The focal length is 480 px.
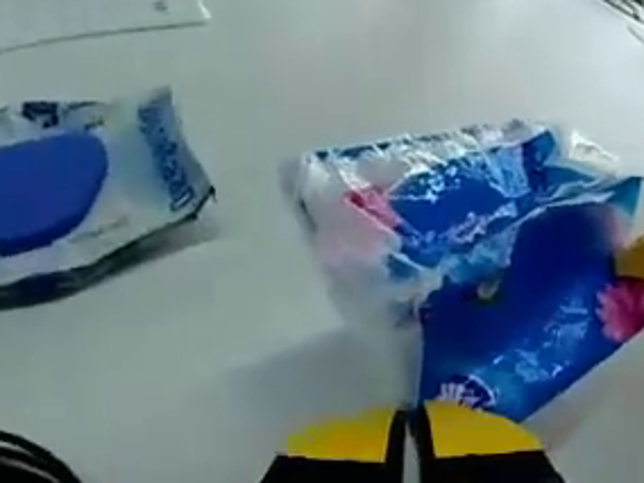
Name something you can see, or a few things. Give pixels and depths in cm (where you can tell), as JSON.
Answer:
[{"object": "blue tissue pack", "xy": [479, 246]}, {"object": "white table", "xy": [354, 19], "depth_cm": 44.6}]

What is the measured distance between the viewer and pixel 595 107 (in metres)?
0.47

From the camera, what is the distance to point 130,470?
169 mm

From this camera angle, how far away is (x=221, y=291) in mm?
231

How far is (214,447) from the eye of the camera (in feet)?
0.60

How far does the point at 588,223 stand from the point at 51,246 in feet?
0.80

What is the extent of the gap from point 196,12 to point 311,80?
137mm

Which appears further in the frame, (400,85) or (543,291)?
(400,85)

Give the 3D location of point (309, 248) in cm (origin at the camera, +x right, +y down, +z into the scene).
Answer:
(-0.7, 0.4, 25.9)

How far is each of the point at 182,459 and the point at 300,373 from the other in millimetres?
68

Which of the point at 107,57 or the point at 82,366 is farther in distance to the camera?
the point at 107,57

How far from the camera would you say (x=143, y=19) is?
36.1 cm

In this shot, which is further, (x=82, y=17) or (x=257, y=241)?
(x=82, y=17)

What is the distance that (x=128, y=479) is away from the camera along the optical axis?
0.17m

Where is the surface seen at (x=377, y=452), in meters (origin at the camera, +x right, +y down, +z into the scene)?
(0.010, 0.043, 0.091)

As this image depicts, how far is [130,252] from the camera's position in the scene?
0.23 m

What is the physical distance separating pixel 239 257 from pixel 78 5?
11.95 inches

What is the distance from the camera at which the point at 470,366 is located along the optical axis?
0.13m
